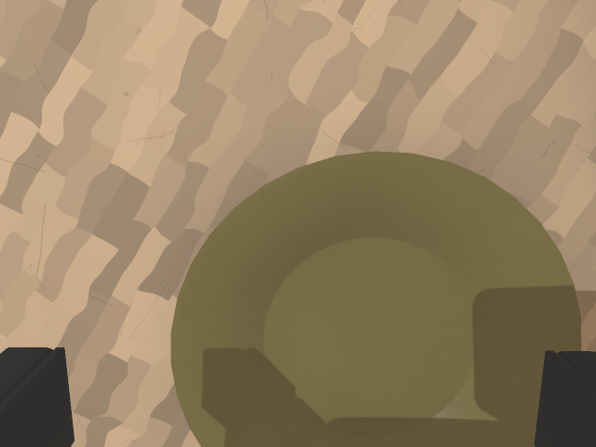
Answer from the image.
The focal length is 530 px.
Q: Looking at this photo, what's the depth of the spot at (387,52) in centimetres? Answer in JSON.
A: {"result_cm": 18.6}
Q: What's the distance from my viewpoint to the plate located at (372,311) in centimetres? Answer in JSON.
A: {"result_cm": 20.1}
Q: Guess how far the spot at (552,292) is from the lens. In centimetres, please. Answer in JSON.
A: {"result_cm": 18.7}
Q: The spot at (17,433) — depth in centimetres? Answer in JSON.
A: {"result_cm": 9.9}
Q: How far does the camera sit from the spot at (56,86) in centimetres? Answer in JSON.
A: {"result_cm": 18.8}
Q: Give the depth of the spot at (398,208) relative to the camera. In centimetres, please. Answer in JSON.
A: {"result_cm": 18.6}
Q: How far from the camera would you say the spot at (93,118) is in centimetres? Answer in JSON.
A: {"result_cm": 19.0}
